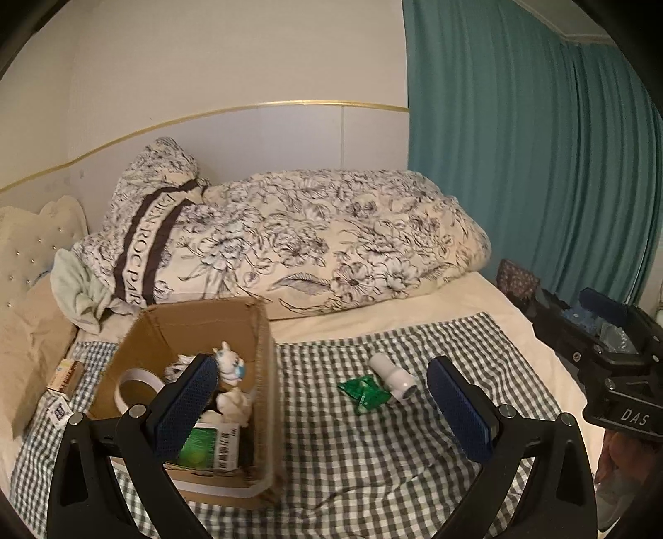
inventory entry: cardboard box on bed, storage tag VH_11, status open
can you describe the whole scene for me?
it's a bedroom with a bed that has a floral duvet bunched up along the back and a dark checked cloth spread over the front. an open cardboard box holding assorted items sits on the cloth, with a shiny green packet and a small white container lying nearby. a second gripper-like device is held at the right edge.
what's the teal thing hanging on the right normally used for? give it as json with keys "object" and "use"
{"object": "curtain", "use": "covering a window or opening to block light and give privacy"}
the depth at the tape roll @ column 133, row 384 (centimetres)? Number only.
27.4
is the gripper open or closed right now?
the gripper is open, with its two jaws spread apart.
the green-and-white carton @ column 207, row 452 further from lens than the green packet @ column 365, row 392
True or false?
False.
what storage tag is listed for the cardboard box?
the storage tag listed is VH_11.
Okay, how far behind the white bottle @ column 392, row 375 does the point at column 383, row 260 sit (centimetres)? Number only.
20.2
